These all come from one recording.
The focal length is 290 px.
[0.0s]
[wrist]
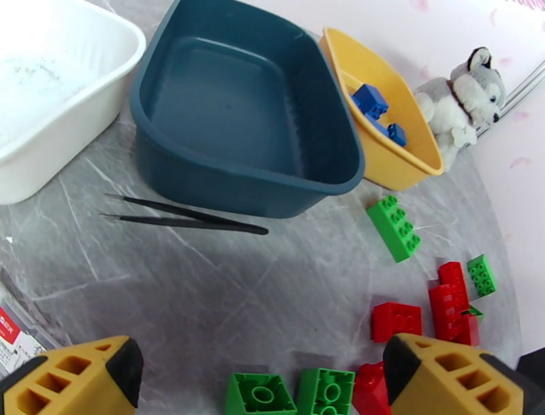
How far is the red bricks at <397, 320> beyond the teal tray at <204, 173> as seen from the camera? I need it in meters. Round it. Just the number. 0.07
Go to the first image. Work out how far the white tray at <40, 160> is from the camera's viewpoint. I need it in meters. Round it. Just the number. 0.12
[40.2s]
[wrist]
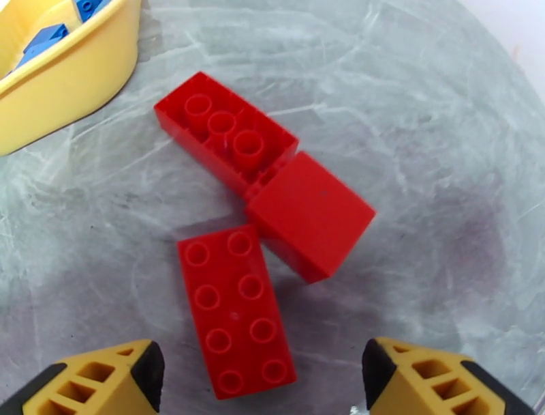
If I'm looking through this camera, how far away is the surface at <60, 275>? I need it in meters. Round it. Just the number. 0.11
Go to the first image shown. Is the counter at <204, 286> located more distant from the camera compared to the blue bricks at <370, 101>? Nope.
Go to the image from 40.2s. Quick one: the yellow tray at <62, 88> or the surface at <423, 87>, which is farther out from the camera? surface at <423, 87>
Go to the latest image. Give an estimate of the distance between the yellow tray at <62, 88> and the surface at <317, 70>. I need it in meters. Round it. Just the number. 0.15
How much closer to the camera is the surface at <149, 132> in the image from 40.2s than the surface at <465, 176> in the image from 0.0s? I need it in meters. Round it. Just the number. 0.38
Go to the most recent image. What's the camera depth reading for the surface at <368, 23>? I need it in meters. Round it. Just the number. 0.19
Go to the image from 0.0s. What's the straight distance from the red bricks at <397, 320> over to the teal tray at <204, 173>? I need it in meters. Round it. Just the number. 0.19
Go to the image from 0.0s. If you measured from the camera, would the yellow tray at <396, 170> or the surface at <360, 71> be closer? yellow tray at <396, 170>
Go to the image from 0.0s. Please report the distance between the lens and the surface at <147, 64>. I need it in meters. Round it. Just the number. 0.14
